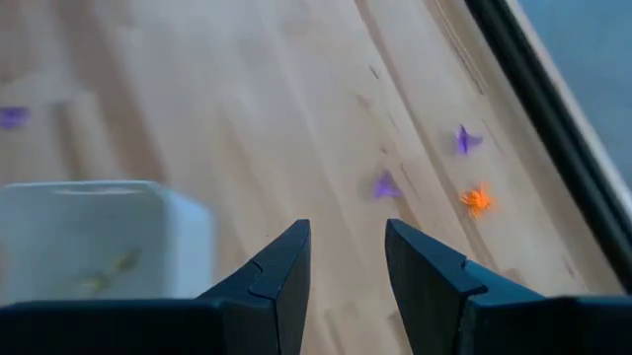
Question: How far should I advance the hand so its fingertips are level with the orange spider, in centimeters?
Answer: approx. 15.3 cm

Question: How far should I advance the hand so its fingertips are level with the small purple trinket located at (468, 141), in centimeters?
Answer: approx. 17.9 cm

Question: I need to line up with the small purple trinket located at (468, 141). How far sideways, in centimeters?
Answer: 11.8 cm to the right

Question: Test item: indicate whether the orange spider is located left or right of the gripper.
Answer: right

